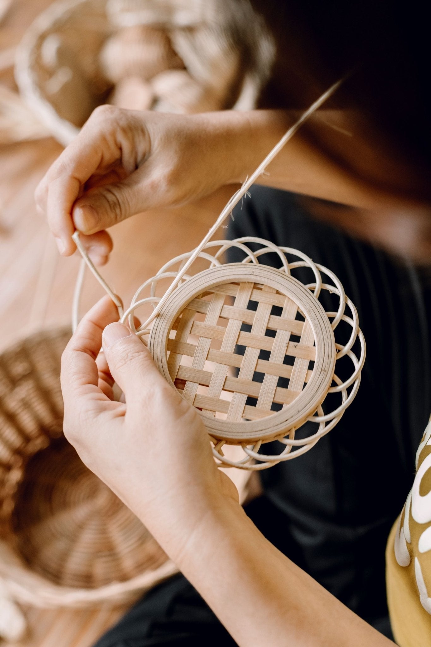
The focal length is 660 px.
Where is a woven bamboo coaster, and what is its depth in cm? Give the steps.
Location: (230, 334)
Opposite edges: (174, 292), (316, 407)
Span in pixels = √((316 − 174)² + (407 − 292)²) = 183 px
Real span ≈ 8.8 cm
Depth = focal length × real span / span in pixels = 660 × 8.8 / 183 = 31.7 cm
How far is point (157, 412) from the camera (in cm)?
29.2
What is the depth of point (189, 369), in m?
0.32
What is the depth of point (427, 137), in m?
0.29
